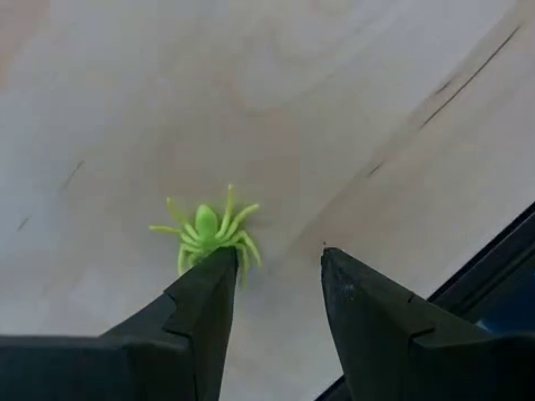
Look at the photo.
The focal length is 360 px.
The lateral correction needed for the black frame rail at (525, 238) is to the right.
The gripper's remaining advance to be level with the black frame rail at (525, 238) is 0.006 m.
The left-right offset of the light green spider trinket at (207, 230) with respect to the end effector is 0.022 m left.
